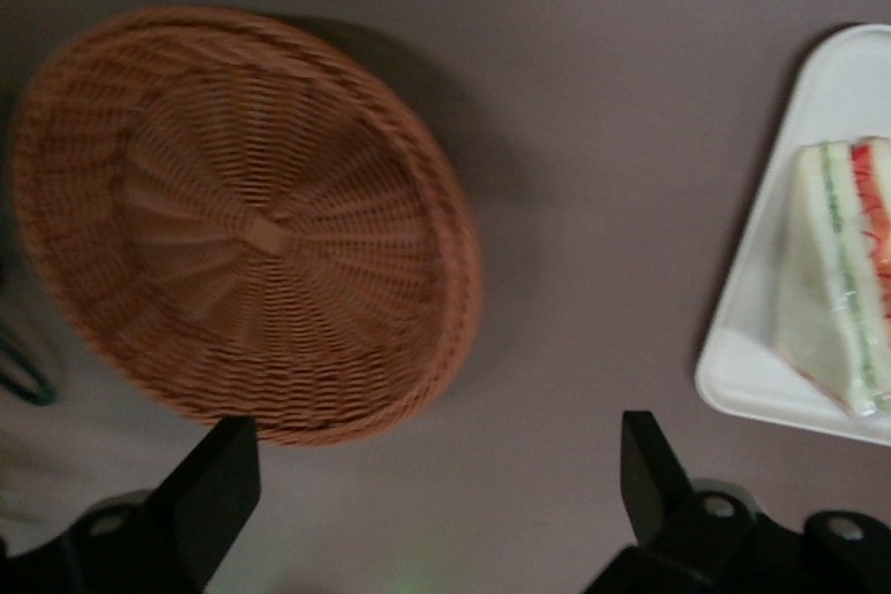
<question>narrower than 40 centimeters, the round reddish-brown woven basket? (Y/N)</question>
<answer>Y</answer>
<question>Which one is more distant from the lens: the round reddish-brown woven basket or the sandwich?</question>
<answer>round reddish-brown woven basket</answer>
